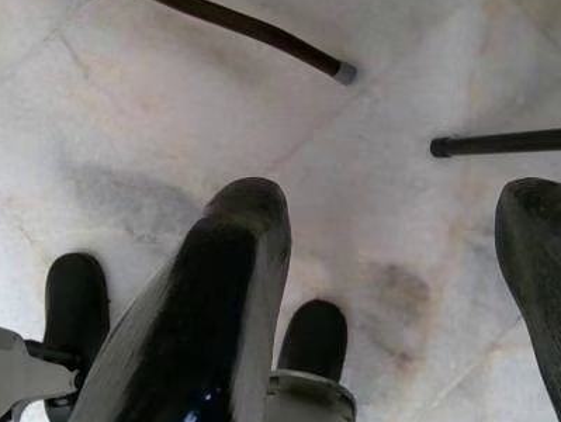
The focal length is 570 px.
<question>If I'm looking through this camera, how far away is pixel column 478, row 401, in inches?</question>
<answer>I'd estimate 25.7in.</answer>
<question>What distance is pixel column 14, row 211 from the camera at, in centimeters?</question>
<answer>71.4cm from the camera.</answer>
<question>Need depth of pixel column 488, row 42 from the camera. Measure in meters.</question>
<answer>0.677m, roughly.</answer>
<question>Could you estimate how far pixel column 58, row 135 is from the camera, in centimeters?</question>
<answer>Estimated at 71.4cm.</answer>
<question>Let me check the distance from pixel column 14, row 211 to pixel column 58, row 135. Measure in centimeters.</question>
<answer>10.5cm</answer>
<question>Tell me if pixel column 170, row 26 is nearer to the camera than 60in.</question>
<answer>yes</answer>
